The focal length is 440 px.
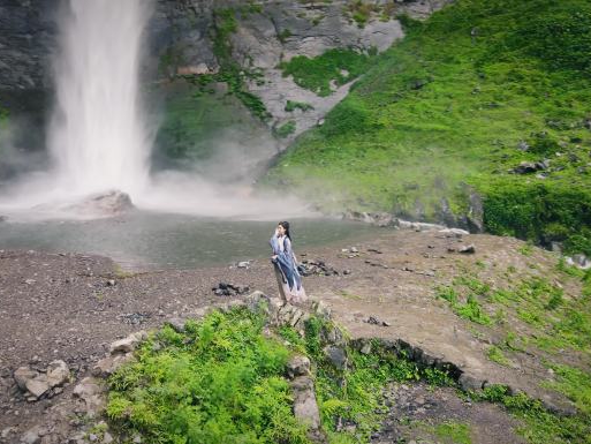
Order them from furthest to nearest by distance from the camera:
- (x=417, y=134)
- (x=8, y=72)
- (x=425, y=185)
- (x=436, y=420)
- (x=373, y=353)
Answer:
(x=8, y=72) → (x=417, y=134) → (x=425, y=185) → (x=373, y=353) → (x=436, y=420)

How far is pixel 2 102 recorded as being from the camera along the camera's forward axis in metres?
52.1

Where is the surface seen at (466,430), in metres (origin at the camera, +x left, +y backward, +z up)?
(-3.97, -10.30, -4.86)

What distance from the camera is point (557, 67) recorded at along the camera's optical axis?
45699 millimetres

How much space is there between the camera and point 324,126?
50513 millimetres

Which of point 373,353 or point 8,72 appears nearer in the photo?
point 373,353

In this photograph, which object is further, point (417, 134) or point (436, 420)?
point (417, 134)

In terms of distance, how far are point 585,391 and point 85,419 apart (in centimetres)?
1286

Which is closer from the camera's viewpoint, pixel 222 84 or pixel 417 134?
pixel 417 134

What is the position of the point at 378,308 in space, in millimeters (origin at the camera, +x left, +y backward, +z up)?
(-2915, -15511, -3036)

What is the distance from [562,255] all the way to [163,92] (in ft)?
159

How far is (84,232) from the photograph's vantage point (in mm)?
25843

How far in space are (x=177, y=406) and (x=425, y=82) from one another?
50.4 metres

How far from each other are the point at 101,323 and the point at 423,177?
2914 cm

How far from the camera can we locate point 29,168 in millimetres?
44178

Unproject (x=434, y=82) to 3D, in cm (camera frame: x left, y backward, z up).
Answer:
(-1595, -5053, 1595)

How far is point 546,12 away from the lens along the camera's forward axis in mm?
52116

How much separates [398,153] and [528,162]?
1117cm

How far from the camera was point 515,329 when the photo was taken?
51.6 feet

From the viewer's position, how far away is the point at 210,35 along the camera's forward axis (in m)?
60.7

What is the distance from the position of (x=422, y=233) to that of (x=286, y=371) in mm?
18653

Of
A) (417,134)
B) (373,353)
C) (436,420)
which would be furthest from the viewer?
(417,134)

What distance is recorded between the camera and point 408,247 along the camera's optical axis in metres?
23.4
